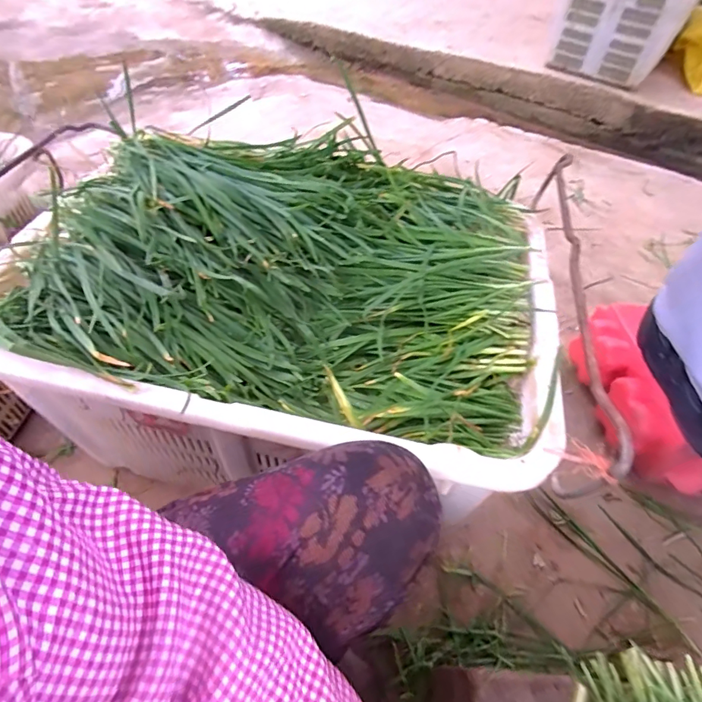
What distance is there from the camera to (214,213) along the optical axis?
1.864ft

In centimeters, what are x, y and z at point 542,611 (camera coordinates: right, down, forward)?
(28.2, 38.4, 64.4)

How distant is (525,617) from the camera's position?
0.640 m

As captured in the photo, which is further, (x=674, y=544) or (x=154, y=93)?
(x=154, y=93)

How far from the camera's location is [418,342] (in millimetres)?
521

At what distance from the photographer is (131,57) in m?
1.808

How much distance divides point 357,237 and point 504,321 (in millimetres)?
221

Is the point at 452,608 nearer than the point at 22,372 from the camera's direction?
No

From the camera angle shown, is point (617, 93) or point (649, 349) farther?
point (617, 93)

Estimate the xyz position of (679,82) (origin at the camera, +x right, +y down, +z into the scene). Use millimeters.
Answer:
(1353, -1104, 1799)

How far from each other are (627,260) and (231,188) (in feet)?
3.623

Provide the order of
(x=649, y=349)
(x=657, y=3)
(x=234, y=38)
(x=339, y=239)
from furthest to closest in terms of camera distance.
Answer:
(x=234, y=38), (x=657, y=3), (x=649, y=349), (x=339, y=239)

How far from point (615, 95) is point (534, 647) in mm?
1965

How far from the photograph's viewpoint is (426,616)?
62.8 cm

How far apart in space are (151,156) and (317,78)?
5.906 feet

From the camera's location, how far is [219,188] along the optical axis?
0.590 metres

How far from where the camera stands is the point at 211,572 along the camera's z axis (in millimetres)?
262

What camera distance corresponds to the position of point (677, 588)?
0.669 metres

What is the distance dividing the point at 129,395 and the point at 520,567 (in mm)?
622

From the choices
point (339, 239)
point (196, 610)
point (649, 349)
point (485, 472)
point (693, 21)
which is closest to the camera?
point (196, 610)

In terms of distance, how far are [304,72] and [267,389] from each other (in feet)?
6.764

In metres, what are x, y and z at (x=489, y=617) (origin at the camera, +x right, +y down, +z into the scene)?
(0.202, 0.387, 0.636)

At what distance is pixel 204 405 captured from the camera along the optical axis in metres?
0.421
